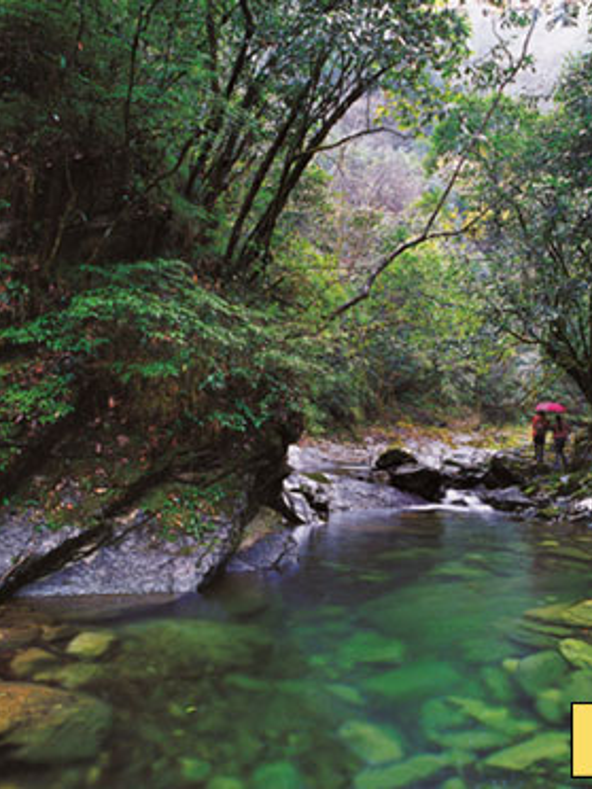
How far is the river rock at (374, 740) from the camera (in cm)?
294.3
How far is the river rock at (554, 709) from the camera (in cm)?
322.1
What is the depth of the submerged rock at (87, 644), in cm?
385.9
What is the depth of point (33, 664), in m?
3.496
